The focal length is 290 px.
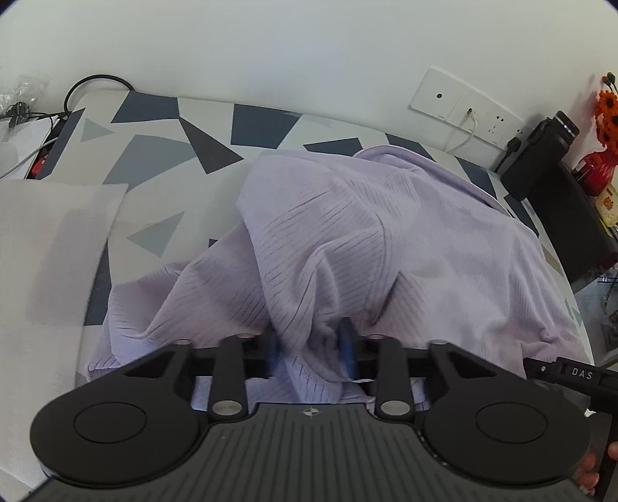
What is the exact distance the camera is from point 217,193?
29.9 centimetres

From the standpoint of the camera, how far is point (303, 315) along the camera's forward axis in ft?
0.412

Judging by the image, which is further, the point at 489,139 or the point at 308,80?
the point at 489,139

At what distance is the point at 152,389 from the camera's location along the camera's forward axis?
60mm

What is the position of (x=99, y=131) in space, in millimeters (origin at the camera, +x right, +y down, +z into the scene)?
(-301, -178, 301)

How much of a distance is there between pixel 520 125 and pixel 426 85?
10.90 inches

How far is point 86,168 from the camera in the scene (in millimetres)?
266

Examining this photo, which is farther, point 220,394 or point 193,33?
point 193,33

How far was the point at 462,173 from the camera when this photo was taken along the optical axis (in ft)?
1.641

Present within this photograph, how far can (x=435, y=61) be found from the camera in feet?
1.214

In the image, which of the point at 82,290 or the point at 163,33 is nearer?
the point at 82,290

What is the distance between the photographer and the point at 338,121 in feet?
1.497

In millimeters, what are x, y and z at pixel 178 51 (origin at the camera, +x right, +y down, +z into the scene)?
(-197, -307, 318)

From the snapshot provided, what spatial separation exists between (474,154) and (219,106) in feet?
1.742

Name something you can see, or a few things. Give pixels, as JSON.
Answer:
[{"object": "black bar", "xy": [571, 374]}, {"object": "lilac ribbed garment", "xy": [386, 239]}]

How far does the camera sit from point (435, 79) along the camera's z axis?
39.7 cm

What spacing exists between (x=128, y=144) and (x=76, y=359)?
273 millimetres

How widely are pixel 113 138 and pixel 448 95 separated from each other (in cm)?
55.4
